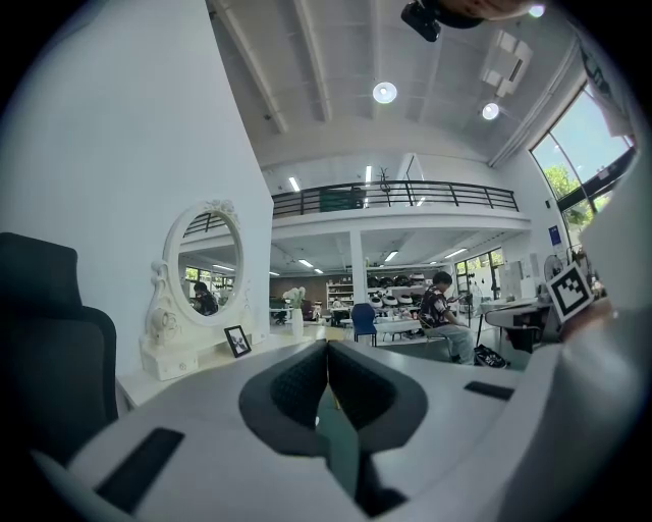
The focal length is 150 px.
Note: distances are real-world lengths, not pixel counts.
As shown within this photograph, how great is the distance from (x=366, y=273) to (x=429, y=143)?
4441 mm

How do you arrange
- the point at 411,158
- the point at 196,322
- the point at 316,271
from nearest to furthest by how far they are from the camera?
the point at 196,322
the point at 411,158
the point at 316,271

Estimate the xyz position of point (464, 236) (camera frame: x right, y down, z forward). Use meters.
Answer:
(3.858, -0.742, 3.344)

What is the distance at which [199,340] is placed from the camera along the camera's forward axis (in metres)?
0.560

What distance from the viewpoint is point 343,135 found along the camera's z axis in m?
3.705

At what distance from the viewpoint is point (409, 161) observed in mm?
3895

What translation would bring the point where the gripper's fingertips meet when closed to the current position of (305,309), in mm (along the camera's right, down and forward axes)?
(-456, 1037, 3369)

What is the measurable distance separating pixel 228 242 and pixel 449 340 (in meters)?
2.848

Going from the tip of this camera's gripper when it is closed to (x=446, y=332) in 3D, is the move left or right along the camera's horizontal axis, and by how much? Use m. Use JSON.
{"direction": "right", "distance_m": 1.581}

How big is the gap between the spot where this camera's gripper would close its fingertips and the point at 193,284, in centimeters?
81.7

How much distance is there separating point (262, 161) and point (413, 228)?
182.57 inches

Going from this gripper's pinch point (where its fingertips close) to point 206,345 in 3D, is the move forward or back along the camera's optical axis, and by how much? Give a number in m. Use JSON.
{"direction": "forward", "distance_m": 0.444}

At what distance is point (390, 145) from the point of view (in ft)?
11.583

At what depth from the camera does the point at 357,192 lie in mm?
3655

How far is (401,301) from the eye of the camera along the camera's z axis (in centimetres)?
292.3

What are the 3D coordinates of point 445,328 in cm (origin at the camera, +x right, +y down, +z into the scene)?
(156.4, 85.2, 158.4)

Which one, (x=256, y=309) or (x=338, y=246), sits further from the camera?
(x=338, y=246)

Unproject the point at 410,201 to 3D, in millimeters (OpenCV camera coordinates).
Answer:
(2049, -1472, 3248)

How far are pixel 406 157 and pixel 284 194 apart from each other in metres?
3.820

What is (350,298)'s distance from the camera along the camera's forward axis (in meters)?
6.127

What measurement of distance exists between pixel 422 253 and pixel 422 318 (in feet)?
12.180

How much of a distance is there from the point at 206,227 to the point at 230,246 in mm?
227

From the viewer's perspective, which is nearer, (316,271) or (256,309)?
(256,309)

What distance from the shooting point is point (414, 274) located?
3.006 metres

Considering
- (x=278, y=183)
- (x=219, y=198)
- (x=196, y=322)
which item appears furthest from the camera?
(x=278, y=183)

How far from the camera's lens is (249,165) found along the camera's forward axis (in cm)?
106.5

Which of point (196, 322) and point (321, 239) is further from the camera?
point (321, 239)
